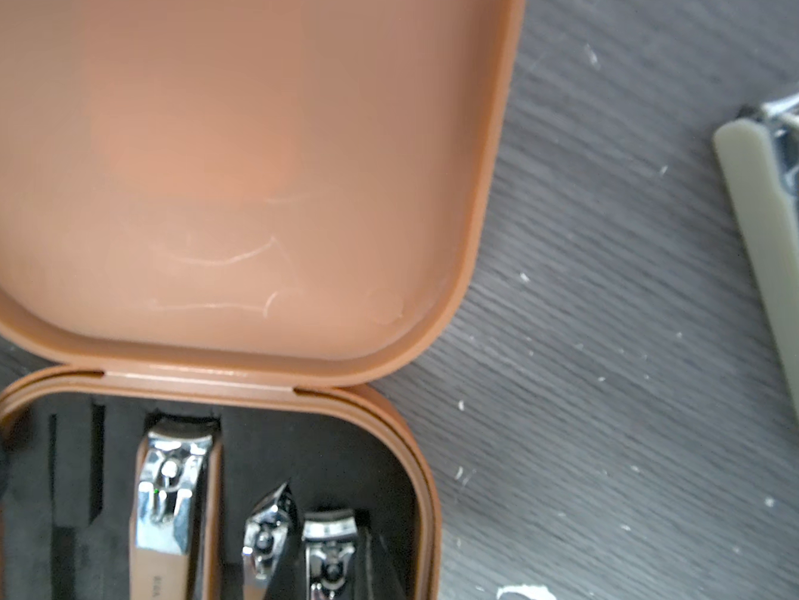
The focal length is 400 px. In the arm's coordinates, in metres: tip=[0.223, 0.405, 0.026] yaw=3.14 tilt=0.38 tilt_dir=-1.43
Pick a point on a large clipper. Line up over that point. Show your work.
Large clipper: at (169, 521)
Going straight down, the gripper lands at: (346, 552)
Offset right in the picture ≈ -0.038 m
Offset up in the picture ≈ 0.012 m
Picture right, in the arm's axes = (cos(yaw), sin(yaw)) = (cos(3.14), sin(3.14)) = (-1.000, 0.002)
Picture up, in the arm's axes = (-sin(yaw), cos(yaw)) = (-0.002, -1.000)
Move = offset right * picture right + offset up * picture up = -0.038 * (-1.000, 0.002) + 0.012 * (-0.002, -1.000) = (0.038, -0.012) m
Target = tip + move = (0.223, 0.405) + (0.038, -0.012) = (0.261, 0.393) m
Distance to move = sqrt(0.038^2 + (-0.012)^2) = 0.040 m
Lined up already (within 0.02 m)? 0.040 >= 0.02, so no
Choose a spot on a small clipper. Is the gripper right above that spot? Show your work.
Small clipper: at (330, 575)
Going straight down, the gripper lands at: (346, 552)
Offset right in the picture ≈ -0.003 m
Offset up in the picture ≈ 0.002 m
Picture right, in the arm's axes = (cos(yaw), sin(yaw)) = (cos(3.14), sin(3.14)) = (-1.000, 0.002)
Picture up, in the arm's axes = (-sin(yaw), cos(yaw)) = (-0.002, -1.000)
Move = offset right * picture right + offset up * picture up = -0.003 * (-1.000, 0.002) + 0.002 * (-0.002, -1.000) = (0.003, -0.002) m
Target = tip + move = (0.223, 0.405) + (0.003, -0.002) = (0.226, 0.403) m
Distance to move = sqrt(0.003^2 + (-0.002)^2) = 0.004 m
Lined up (within 0.02 m)? 0.004 < 0.02, so yes
